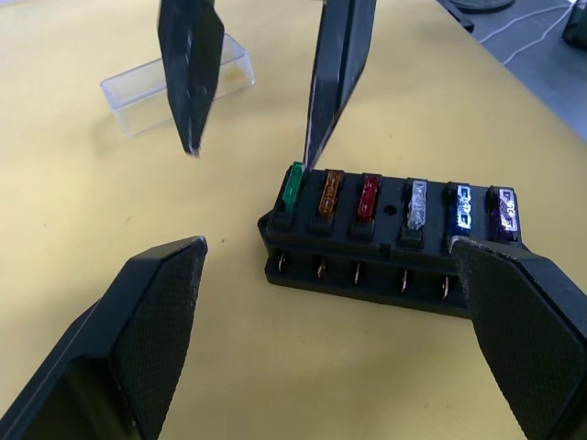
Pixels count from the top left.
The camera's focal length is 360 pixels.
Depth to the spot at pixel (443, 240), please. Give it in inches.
about 5.1 in
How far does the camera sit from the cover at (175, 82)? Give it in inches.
about 4.7 in
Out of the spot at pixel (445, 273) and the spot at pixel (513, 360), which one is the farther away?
the spot at pixel (445, 273)
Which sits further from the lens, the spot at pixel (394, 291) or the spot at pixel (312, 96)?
the spot at pixel (394, 291)
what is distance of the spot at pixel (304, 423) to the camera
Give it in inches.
about 4.8 in
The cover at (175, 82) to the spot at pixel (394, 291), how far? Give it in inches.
about 4.3 in
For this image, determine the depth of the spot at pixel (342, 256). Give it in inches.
about 5.3 in
